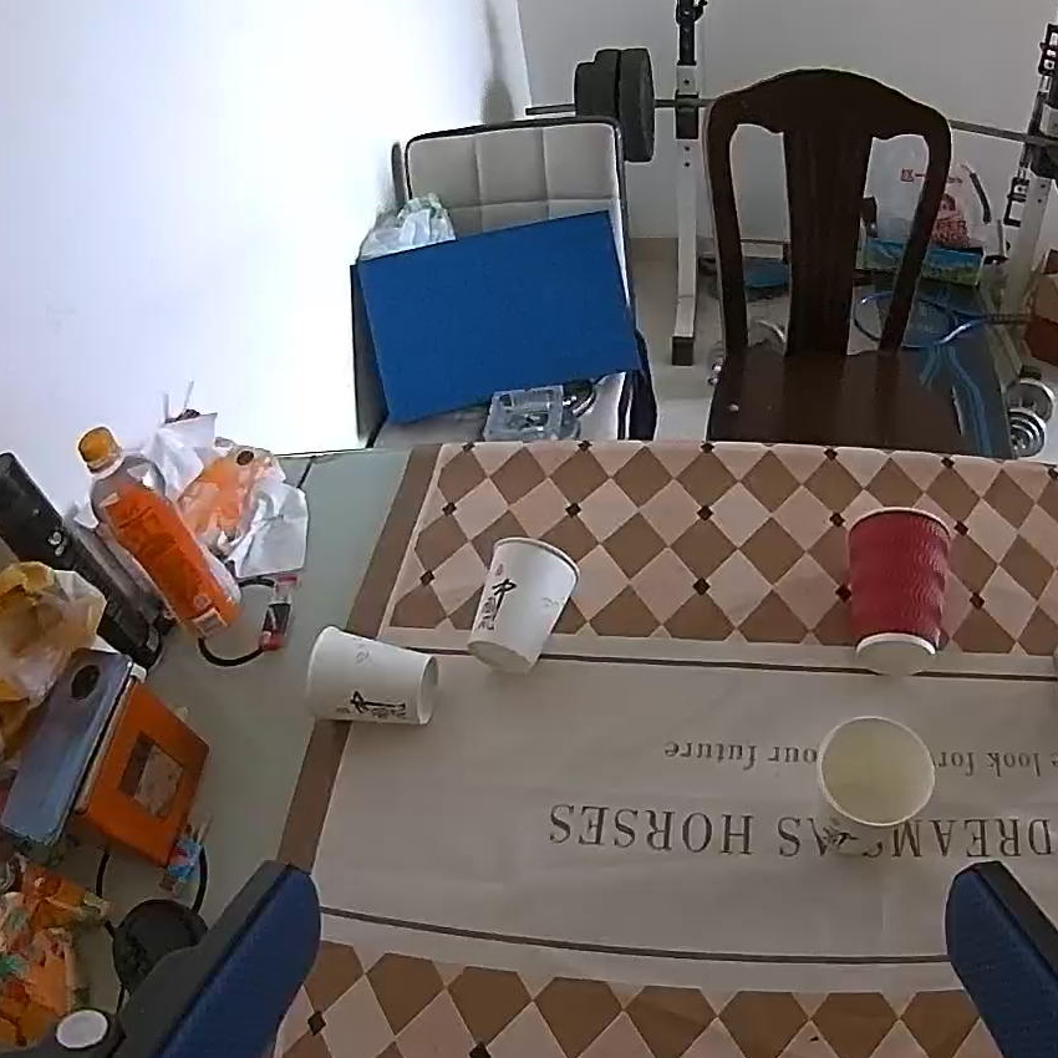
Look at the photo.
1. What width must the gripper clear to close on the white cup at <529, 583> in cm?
~6 cm.
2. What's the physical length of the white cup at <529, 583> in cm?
~10 cm.
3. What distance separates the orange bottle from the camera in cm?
~49 cm.
